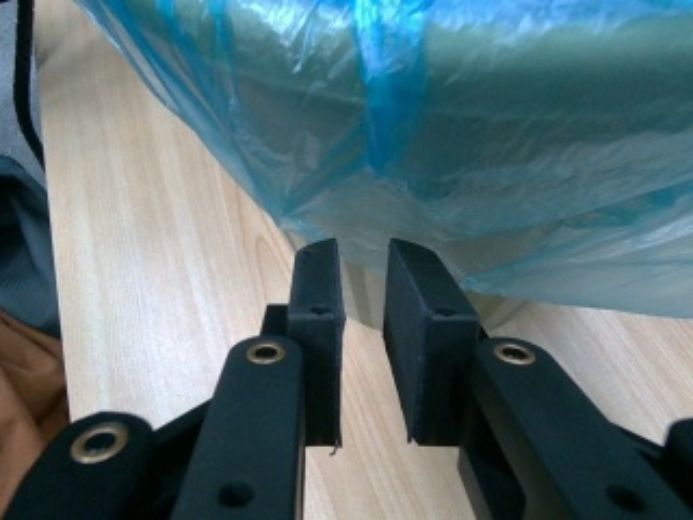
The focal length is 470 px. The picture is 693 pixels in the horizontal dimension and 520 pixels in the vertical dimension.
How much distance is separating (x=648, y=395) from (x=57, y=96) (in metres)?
0.431

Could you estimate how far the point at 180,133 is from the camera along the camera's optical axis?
324 mm

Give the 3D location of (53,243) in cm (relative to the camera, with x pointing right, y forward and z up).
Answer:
(-18.9, 28.9, 1.0)

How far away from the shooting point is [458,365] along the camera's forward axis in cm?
7.8

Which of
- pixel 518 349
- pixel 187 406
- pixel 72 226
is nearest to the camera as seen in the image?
pixel 518 349

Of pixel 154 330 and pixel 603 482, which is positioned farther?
pixel 154 330

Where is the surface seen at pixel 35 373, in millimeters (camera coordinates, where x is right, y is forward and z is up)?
(-180, 260, -66)

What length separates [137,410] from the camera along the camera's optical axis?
239 millimetres

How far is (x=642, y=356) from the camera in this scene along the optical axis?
238mm

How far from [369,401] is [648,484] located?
19.2 centimetres

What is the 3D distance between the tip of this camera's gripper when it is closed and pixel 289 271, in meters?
0.161

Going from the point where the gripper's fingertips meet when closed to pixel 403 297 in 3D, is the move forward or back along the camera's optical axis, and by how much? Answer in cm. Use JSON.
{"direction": "back", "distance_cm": 2.2}

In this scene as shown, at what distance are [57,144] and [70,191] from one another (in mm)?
49

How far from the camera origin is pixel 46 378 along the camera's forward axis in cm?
26.1

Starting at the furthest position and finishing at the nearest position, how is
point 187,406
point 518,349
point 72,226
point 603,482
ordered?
point 72,226, point 187,406, point 518,349, point 603,482

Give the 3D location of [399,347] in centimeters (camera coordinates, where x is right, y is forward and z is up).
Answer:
(1.0, 9.1, -1.7)

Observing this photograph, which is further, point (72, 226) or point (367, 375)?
point (72, 226)

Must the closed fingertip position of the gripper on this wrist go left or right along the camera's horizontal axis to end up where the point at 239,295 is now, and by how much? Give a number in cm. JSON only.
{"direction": "left", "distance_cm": 6.3}

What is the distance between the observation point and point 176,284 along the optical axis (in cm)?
27.1

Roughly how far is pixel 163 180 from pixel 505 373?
0.288 meters

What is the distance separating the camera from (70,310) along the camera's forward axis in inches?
10.53

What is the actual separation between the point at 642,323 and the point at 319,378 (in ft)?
0.743

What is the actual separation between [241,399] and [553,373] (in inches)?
1.71

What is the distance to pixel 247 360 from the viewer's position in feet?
0.223

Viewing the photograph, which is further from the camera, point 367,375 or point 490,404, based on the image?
point 367,375

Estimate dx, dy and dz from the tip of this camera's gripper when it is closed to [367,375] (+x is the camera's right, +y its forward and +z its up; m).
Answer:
(0.009, 0.128, -0.052)

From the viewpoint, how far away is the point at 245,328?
256 millimetres
